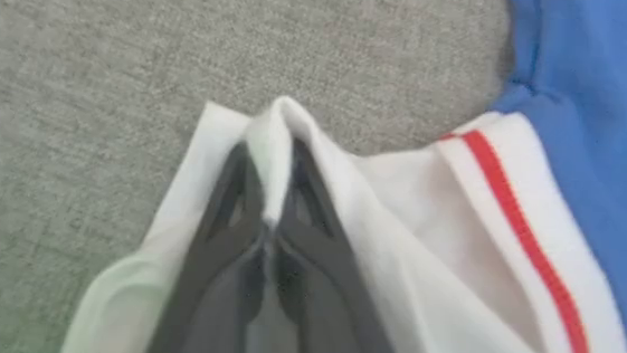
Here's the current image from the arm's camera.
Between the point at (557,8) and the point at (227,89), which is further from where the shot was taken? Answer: point at (557,8)
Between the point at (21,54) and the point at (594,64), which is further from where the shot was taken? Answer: point at (594,64)
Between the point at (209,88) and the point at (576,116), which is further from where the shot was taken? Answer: point at (576,116)
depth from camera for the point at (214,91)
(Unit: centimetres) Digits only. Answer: 10.0
